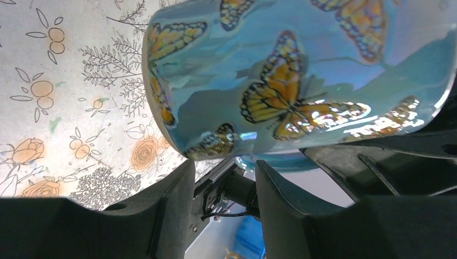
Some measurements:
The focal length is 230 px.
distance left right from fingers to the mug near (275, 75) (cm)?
right by 1.9
